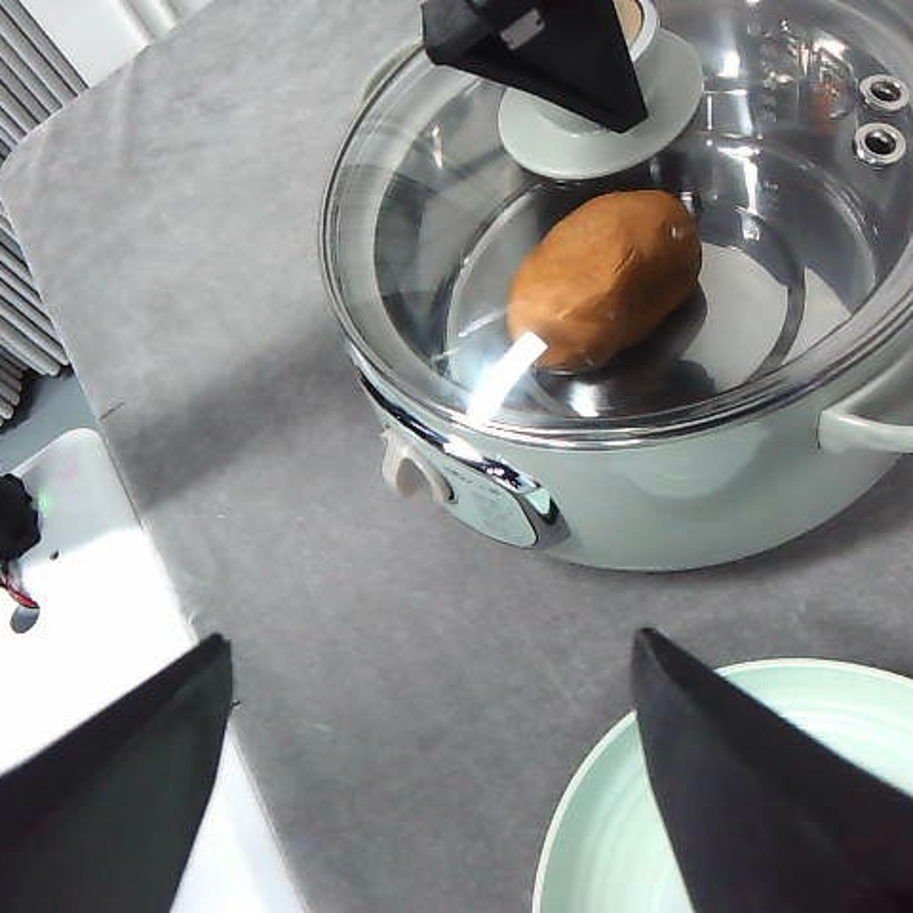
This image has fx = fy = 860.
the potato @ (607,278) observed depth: 34.4 cm.
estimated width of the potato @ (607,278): 8.1 cm.
